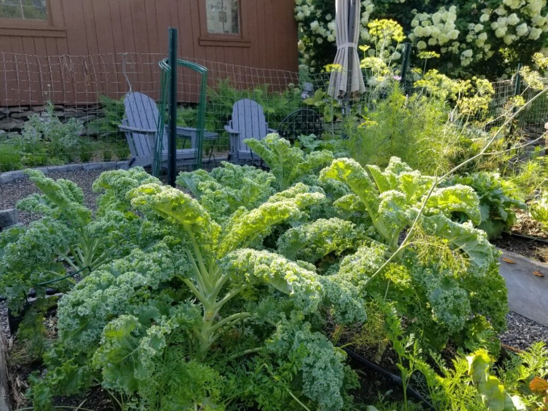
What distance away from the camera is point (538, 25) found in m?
9.30

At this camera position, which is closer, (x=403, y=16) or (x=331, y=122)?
(x=331, y=122)

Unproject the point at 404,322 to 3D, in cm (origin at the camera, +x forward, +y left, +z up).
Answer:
(251, -69, -62)

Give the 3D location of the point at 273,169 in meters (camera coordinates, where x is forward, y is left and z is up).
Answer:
(3.25, 0.01, 0.25)

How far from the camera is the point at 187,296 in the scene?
2178mm

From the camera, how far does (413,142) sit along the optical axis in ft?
14.0

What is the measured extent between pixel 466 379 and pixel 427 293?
0.46 metres

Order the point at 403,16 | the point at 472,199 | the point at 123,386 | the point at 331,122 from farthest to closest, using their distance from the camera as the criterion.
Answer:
1. the point at 403,16
2. the point at 331,122
3. the point at 472,199
4. the point at 123,386

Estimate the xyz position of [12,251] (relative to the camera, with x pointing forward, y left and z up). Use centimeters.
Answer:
(213, 118, -21)

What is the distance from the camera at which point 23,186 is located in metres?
5.43

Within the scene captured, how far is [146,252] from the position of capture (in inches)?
80.4

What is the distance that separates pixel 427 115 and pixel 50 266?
3365 mm

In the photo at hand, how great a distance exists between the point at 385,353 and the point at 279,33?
8.66m

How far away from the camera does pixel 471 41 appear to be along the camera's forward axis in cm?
928

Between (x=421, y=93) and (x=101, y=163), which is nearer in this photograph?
(x=421, y=93)

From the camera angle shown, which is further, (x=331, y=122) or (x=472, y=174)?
(x=331, y=122)

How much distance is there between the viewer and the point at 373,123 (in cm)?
418

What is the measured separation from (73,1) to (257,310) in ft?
24.5

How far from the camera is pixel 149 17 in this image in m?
8.34

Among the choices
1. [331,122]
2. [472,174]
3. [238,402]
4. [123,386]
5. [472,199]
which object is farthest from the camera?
[331,122]

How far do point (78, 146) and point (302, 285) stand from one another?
5.80 metres

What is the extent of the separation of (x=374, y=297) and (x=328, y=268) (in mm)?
460

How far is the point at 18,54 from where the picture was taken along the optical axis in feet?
21.9
